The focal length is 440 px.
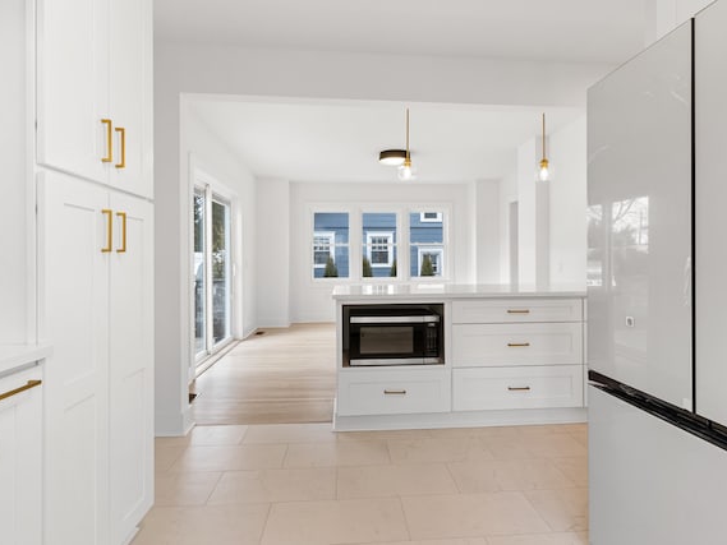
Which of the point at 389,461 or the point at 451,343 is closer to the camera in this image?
the point at 389,461

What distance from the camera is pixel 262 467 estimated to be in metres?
2.48

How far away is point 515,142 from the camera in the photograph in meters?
5.34

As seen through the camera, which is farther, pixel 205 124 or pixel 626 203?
pixel 205 124

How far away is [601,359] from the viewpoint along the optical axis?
155cm

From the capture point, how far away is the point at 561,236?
4590 mm

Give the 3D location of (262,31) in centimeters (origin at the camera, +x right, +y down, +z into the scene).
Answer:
(-63, -152, 279)

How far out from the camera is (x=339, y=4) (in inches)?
98.5

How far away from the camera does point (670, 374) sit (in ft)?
4.02

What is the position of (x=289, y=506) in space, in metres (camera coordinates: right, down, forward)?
(-0.35, 1.10, 2.08)

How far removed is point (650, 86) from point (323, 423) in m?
2.73

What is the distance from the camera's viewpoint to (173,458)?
2615 millimetres

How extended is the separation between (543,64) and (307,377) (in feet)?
11.1

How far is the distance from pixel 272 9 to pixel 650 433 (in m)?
2.76

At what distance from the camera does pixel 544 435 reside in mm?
2883

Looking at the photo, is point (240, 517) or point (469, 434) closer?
point (240, 517)

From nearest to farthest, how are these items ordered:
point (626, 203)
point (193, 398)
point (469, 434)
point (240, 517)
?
point (626, 203), point (240, 517), point (469, 434), point (193, 398)

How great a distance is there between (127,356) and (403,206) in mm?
6874

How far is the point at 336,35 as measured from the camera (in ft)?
9.19

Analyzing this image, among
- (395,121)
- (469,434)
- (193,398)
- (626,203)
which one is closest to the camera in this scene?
(626,203)

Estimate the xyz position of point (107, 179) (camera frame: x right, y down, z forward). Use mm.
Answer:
(-850, -311, 1500)

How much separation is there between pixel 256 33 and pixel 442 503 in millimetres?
2917

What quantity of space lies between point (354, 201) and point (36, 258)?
23.1 ft
